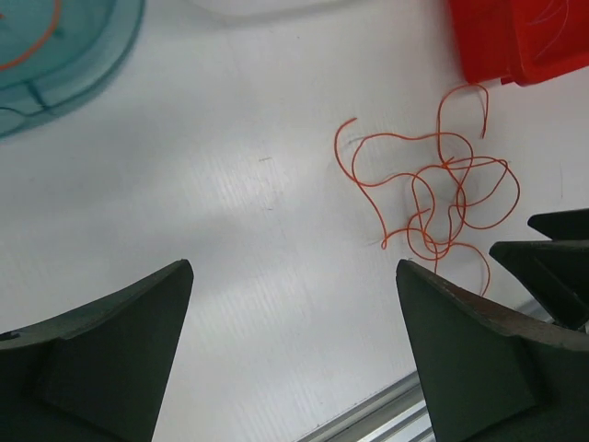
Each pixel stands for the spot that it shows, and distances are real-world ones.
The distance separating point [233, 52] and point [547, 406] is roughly 29.7 centimeters.
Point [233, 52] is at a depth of 28.6 centimeters.
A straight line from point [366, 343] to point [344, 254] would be 9.9 centimeters long.
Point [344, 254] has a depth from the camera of 34.6 centimeters.
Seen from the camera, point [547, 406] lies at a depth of 6.0 centimeters.
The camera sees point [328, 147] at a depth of 32.7 centimeters.
